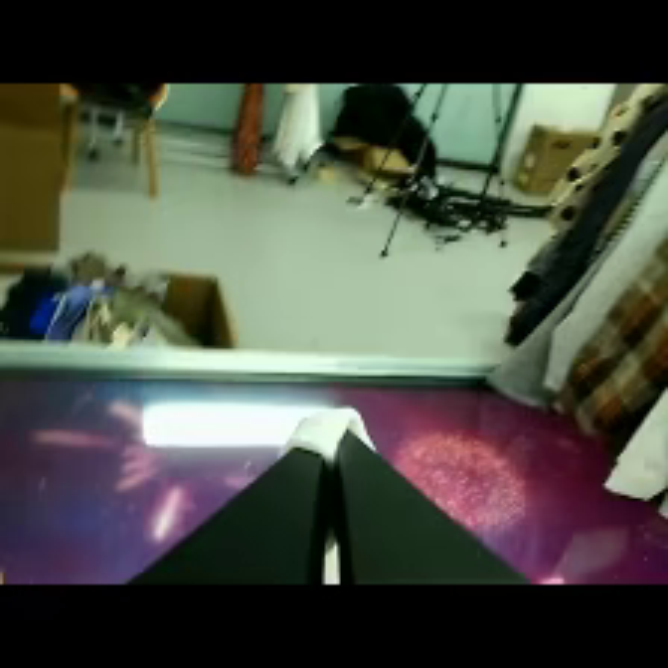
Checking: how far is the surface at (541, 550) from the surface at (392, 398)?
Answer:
Best guess: 0.38 meters.
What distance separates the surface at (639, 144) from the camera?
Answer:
Looks like 1.20 meters.
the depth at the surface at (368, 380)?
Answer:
Close to 1.33 meters.
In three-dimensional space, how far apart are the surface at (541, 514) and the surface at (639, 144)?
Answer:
It comes to 0.64 meters.
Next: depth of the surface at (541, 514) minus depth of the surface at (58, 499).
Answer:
by 0.18 meters
